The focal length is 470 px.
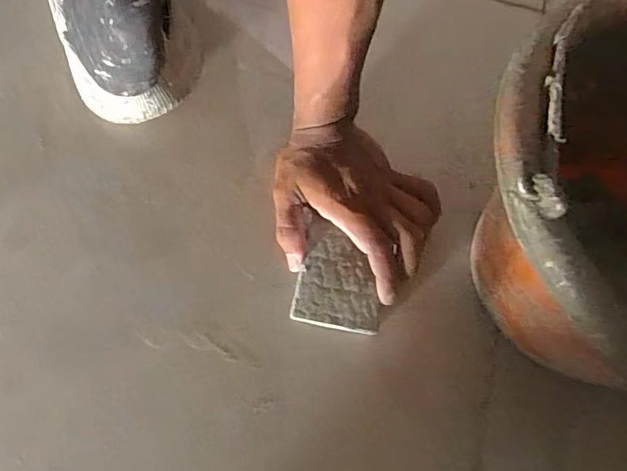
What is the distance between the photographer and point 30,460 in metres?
0.29

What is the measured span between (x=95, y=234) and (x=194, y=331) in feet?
0.37

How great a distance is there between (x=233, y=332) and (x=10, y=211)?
201 mm

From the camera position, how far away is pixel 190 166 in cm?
38.7

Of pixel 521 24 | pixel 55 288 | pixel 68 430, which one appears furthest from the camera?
pixel 521 24

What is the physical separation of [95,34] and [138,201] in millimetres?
144

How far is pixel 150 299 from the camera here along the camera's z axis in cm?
34.1

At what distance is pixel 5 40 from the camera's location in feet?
1.33

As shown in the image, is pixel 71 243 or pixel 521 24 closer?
pixel 71 243

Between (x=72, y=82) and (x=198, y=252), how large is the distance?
193mm

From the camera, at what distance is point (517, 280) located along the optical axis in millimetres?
303

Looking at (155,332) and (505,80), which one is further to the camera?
(155,332)

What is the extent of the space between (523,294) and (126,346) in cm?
26.3

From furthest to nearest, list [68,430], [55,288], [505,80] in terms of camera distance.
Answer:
[55,288] > [68,430] > [505,80]

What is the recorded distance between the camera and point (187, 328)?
1.103ft

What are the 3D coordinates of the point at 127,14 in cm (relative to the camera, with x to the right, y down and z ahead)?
(-8.9, -10.6, 21.3)

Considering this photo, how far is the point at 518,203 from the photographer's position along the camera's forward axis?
0.23 meters

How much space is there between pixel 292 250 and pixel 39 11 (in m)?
0.35

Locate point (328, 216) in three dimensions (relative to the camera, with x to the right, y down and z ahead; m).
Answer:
(0.010, -0.014, 0.350)

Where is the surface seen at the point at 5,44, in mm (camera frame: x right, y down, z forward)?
(-288, -179, 403)

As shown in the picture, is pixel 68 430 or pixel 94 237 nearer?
pixel 68 430

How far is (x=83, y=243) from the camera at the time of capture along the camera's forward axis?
0.35 metres

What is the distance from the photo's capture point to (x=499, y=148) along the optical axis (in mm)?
240
